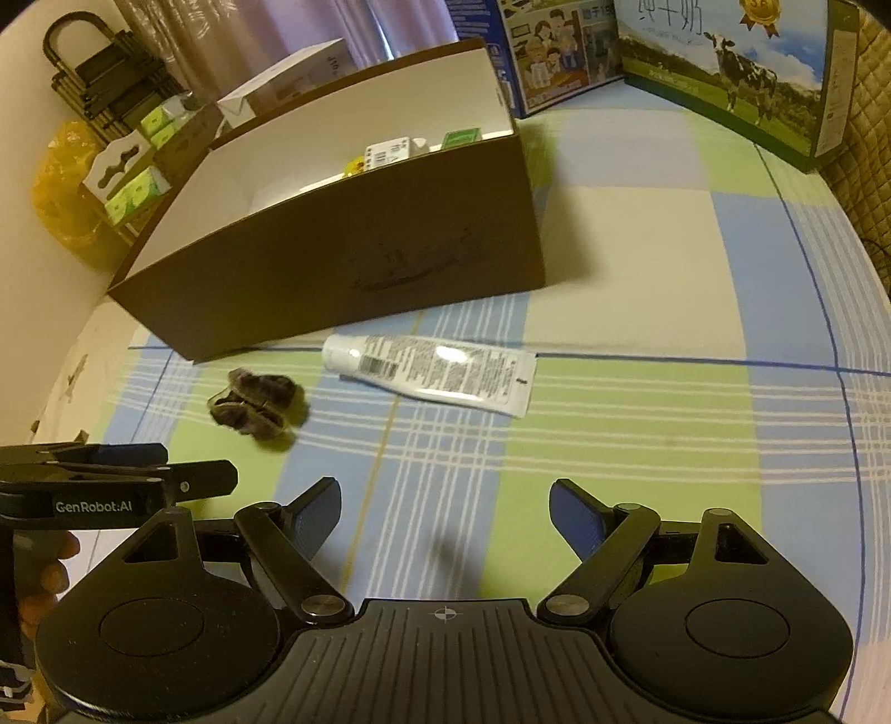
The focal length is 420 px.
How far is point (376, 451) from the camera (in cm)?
25.2
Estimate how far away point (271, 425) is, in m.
0.258
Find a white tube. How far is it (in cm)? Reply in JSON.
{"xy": [425, 368], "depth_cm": 26.1}
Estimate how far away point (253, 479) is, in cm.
26.8
